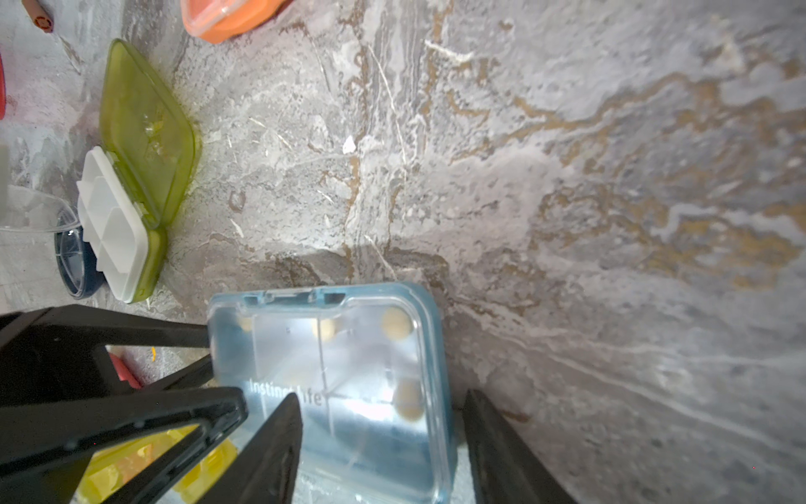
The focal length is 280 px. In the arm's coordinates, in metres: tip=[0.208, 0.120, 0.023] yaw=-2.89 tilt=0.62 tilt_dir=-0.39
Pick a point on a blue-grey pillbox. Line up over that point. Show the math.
Blue-grey pillbox: at (331, 375)
Where the gripper would land: (388, 409)
Offset right in the image ≈ -0.021 m
Offset up in the image ≈ 0.007 m
Image right, in the arm's axes = (cos(yaw), sin(yaw)) = (cos(-2.89), sin(-2.89)) = (-0.969, -0.249)
Image up, in the arm's axes = (-sin(yaw), cos(yaw)) = (0.249, -0.969)
Move = offset right × image right + offset up × image up = -0.021 × (-0.969, -0.249) + 0.007 × (0.249, -0.969) = (0.022, -0.002) m
Goal = tip + move = (0.208, 0.120) + (0.022, -0.002) = (0.230, 0.118) m
Distance to move = √(0.022² + (-0.002)²) = 0.022 m
Lined up before moving (within 0.02 m)? 0.022 ≥ 0.02, so no
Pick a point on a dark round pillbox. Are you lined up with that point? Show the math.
Dark round pillbox: at (71, 261)
Where the gripper would land: (388, 409)
Offset right in the image ≈ -0.313 m
Offset up in the image ≈ 0.020 m
Image right, in the arm's axes = (cos(yaw), sin(yaw)) = (cos(-2.89), sin(-2.89)) = (-0.969, -0.249)
Image up, in the arm's axes = (-sin(yaw), cos(yaw)) = (0.249, -0.969)
Move = offset right × image right + offset up × image up = -0.313 × (-0.969, -0.249) + 0.020 × (0.249, -0.969) = (0.308, 0.059) m
Goal = tip + move = (0.208, 0.120) + (0.308, 0.059) = (0.516, 0.179) m
Distance to move = √(0.308² + 0.059²) = 0.314 m
Lined up (within 0.02 m)? 0.314 ≥ 0.02, so no
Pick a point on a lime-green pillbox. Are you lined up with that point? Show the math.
Lime-green pillbox: at (144, 144)
Where the gripper would land: (388, 409)
Offset right in the image ≈ -0.187 m
Offset up in the image ≈ 0.102 m
Image right, in the arm's axes = (cos(yaw), sin(yaw)) = (cos(-2.89), sin(-2.89)) = (-0.969, -0.249)
Image up, in the arm's axes = (-sin(yaw), cos(yaw)) = (0.249, -0.969)
Move = offset right × image right + offset up × image up = -0.187 × (-0.969, -0.249) + 0.102 × (0.249, -0.969) = (0.207, -0.052) m
Goal = tip + move = (0.208, 0.120) + (0.207, -0.052) = (0.415, 0.068) m
Distance to move = √(0.207² + (-0.052)²) = 0.213 m
Lined up (within 0.02 m)? 0.213 ≥ 0.02, so no
